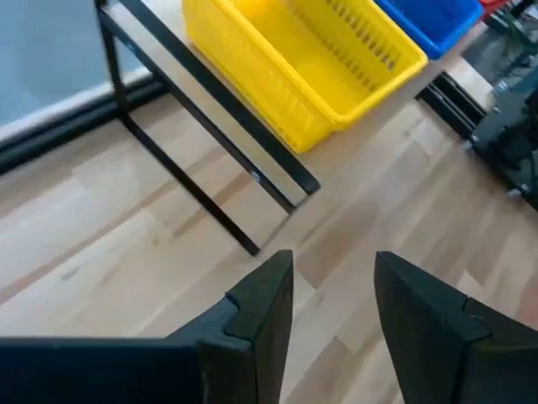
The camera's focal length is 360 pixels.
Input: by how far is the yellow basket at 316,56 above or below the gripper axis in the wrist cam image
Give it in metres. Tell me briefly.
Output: 0.069 metres up in the tool frame.
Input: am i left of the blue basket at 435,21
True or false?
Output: True
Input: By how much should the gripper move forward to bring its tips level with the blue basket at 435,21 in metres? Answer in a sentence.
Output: That'd be 0.334 metres.
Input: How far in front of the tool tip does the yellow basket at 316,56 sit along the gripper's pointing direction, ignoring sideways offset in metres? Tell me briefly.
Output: About 0.234 metres, forward only.
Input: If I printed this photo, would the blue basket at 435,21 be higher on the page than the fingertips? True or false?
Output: True.
